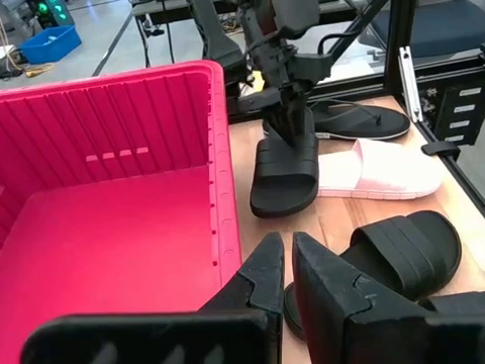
To line the flip-flop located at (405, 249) up with the gripper, the robot's other arm would have to move it in this image to the left.
Sideways direction for the pale pink slide to reach alignment with the gripper, in image terms: left.
The pale pink slide is the target; the vertical direction the flip-flop needs to travel in the image is up.
